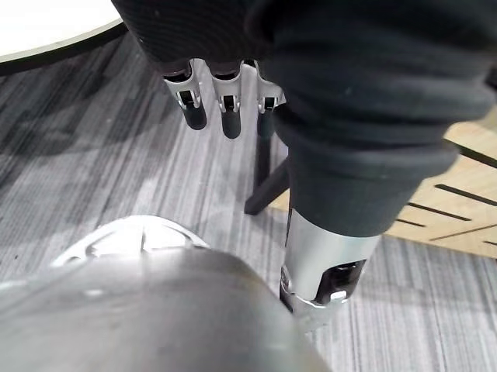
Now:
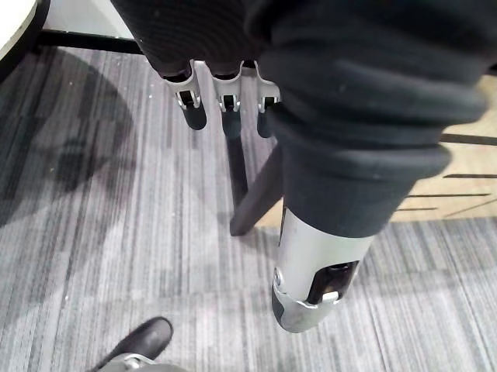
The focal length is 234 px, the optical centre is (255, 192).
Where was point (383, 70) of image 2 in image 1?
on the gripper
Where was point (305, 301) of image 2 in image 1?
on the gripper
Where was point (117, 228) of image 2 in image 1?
[152, 181]
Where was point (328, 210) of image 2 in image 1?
on the gripper
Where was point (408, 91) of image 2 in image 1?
on the gripper
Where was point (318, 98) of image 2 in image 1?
on the gripper
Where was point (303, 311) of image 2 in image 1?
on the gripper
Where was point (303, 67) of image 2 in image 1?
on the gripper
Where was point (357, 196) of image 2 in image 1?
on the gripper
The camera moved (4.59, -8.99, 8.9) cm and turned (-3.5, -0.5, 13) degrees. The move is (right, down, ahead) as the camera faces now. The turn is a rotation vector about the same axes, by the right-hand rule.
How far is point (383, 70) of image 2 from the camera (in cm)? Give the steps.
Same point in image 1: it moves with the camera, so can't triangulate
Estimated depth ≈ 4.3 cm
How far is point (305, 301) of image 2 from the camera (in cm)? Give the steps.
Same point in image 1: it moves with the camera, so can't triangulate
Estimated depth ≈ 10.2 cm
